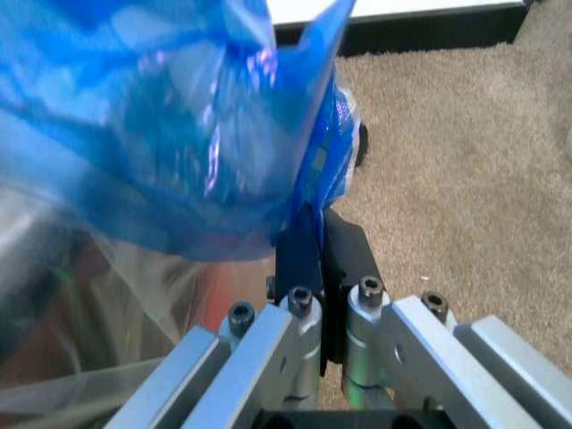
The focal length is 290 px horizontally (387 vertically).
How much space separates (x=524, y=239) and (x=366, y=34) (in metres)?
0.301

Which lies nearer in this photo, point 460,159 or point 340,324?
point 340,324

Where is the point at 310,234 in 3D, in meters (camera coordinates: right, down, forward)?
(0.011, 0.005, 0.112)

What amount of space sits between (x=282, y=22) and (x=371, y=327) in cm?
42.5

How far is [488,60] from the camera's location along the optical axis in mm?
459

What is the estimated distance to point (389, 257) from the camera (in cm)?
33.4

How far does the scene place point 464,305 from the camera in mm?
307

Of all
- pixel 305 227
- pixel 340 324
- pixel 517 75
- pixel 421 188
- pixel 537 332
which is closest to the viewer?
pixel 340 324

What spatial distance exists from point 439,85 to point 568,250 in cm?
23.1

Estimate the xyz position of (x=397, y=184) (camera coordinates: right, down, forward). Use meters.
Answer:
(0.149, -0.032, 0.374)

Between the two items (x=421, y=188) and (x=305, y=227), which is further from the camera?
(x=421, y=188)

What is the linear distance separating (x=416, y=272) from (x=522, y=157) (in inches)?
8.14

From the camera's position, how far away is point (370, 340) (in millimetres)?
86

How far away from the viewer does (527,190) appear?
35.9 cm

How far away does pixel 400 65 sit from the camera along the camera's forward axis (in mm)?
461

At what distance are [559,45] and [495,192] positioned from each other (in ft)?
0.929

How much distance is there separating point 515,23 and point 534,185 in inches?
8.76

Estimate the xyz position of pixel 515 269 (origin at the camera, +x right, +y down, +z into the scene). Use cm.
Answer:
(25.9, 4.3, 31.9)

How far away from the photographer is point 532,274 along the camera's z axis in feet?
1.034

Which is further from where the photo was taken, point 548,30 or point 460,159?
point 548,30

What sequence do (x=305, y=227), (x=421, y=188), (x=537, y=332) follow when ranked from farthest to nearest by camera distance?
(x=421, y=188), (x=537, y=332), (x=305, y=227)

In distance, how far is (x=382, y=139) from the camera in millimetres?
406

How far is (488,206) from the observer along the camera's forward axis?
1.158ft
